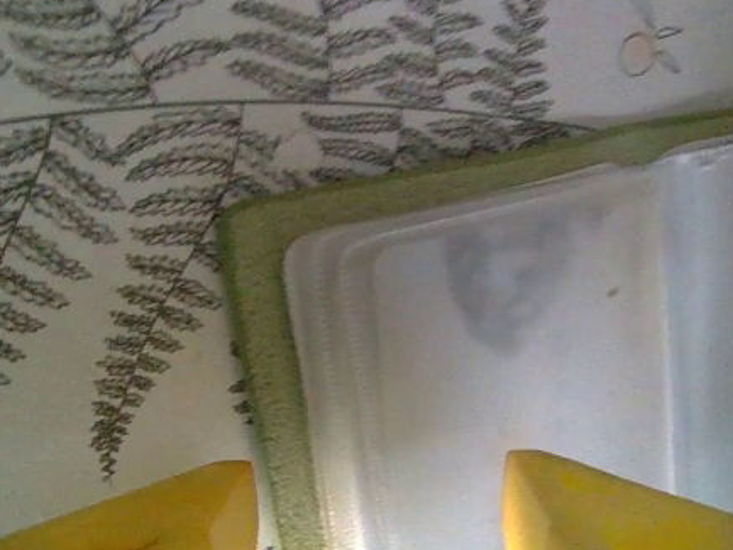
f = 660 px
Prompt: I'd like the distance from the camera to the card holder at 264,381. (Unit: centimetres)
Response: 10.0 cm

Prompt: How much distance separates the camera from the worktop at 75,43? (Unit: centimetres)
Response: 8.0 cm

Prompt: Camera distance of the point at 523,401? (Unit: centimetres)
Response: 11.2 cm

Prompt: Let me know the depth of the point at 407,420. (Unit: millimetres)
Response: 104 mm

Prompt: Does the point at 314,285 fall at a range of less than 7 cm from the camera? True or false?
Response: false

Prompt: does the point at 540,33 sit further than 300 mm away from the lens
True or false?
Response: false

